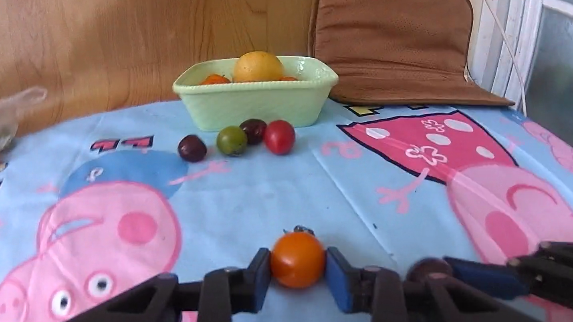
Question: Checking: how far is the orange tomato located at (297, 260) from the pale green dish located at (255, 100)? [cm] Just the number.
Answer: 18.1

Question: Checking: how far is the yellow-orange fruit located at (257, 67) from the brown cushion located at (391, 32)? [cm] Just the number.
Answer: 27.4

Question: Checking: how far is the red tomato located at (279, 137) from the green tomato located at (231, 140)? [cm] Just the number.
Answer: 4.0

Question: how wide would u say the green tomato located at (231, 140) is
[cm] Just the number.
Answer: 2.6

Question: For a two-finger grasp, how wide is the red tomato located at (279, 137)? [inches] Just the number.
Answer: 1.1

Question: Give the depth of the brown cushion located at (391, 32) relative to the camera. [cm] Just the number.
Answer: 46.0

